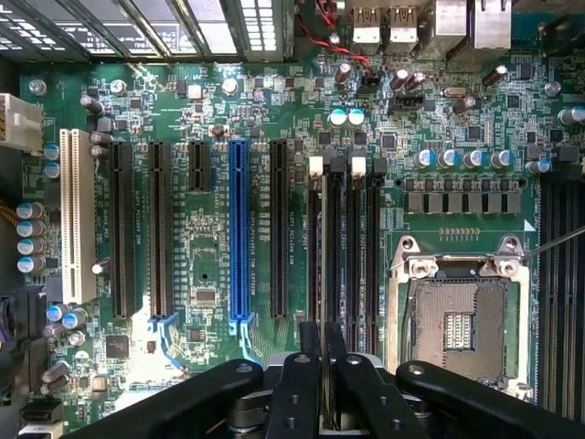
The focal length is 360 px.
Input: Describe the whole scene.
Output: A green circuit board packed with slots, capacitors and chips fills the view, with an open processor socket on the right. Metal connector ports and slotted metal panels run along the top. A black gripper reaches in from the bottom, near the memory slots.
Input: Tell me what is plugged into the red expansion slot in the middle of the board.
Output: The slot is blue, and it's empty.
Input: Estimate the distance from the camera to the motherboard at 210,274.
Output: 19.0 cm from the camera.
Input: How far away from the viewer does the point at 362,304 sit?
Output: Roughly 18.9 cm from the viewpoint.
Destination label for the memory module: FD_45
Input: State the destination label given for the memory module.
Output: The memory module's destination label is FD_45.
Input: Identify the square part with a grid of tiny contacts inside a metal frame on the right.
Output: An empty CPU socket.
